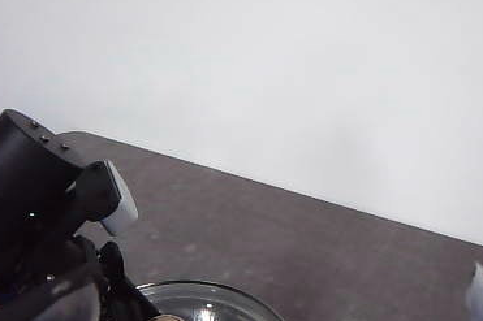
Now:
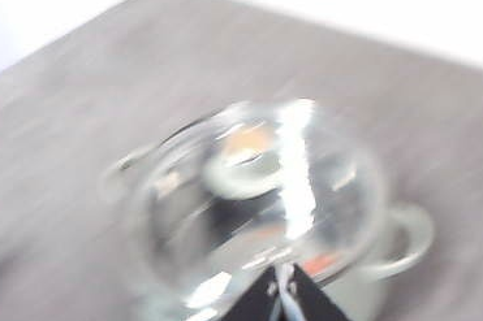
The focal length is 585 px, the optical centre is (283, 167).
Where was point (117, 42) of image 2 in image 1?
hidden
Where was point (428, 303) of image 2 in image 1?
out of view
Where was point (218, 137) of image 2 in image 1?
hidden
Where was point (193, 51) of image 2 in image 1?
hidden
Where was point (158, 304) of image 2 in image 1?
out of view
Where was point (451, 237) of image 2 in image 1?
out of view
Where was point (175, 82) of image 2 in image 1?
hidden
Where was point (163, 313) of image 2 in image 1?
out of view
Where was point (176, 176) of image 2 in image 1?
out of view
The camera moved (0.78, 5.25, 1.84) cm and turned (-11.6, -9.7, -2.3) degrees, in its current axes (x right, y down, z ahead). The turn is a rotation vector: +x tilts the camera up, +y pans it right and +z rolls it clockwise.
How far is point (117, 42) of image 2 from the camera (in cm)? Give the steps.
Same point in image 1: hidden, so can't triangulate
Estimated depth ≈ 96.3 cm
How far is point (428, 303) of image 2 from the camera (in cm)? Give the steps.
Same point in image 1: out of view, so can't triangulate
Estimated depth ≈ 58.1 cm
